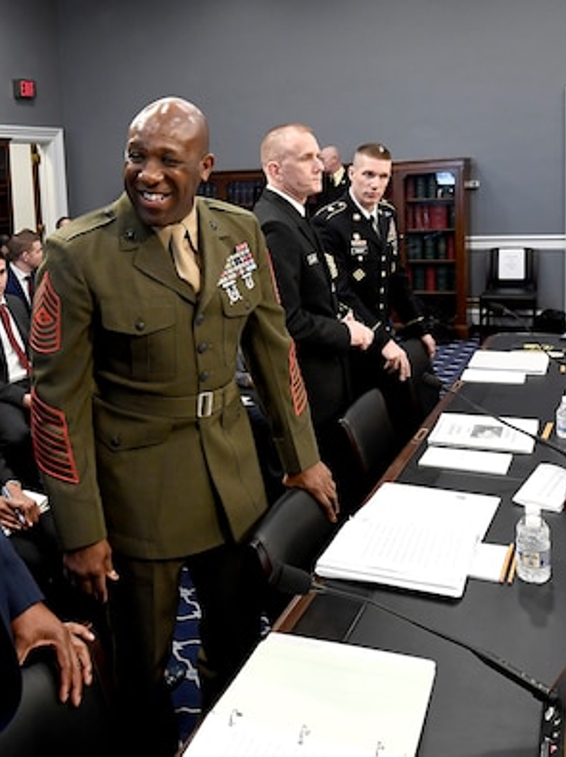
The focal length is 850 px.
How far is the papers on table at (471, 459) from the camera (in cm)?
219.1
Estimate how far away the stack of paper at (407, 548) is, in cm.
167.0
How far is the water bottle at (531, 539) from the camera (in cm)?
153.3
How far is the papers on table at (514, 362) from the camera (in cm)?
339.3
